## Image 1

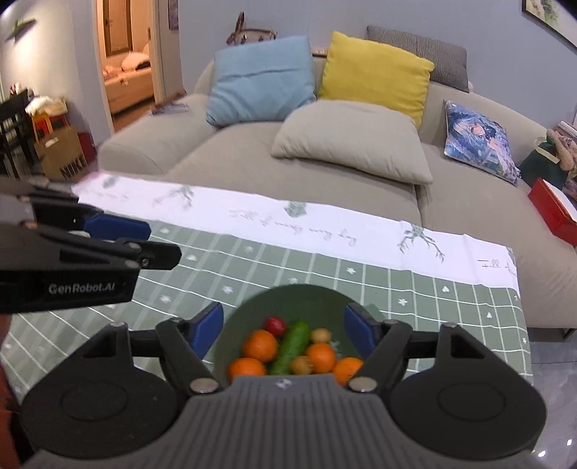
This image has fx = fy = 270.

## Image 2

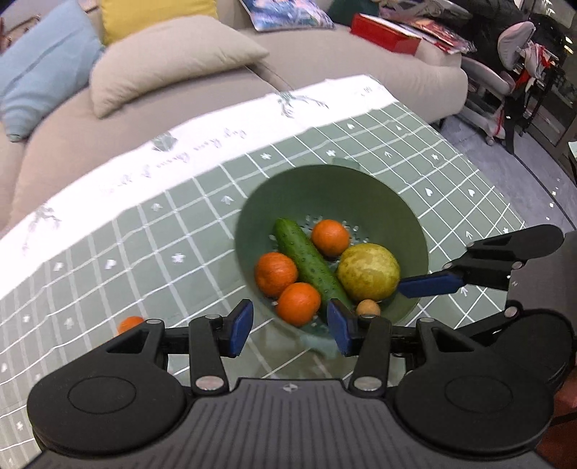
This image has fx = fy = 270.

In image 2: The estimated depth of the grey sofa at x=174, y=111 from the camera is 48 cm.
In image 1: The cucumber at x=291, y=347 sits 33 cm from the camera.
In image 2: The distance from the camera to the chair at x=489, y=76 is 95 cm.
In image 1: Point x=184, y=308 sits 40 cm from the camera.
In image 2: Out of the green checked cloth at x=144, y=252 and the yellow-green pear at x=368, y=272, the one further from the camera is the green checked cloth.
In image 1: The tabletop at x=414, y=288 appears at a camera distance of 44 cm.
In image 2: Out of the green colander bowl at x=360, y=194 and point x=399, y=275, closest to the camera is point x=399, y=275.
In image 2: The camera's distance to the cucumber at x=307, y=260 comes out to 29 cm.
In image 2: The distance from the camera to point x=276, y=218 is 32 cm.
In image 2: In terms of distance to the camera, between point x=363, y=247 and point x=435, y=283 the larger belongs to point x=363, y=247.
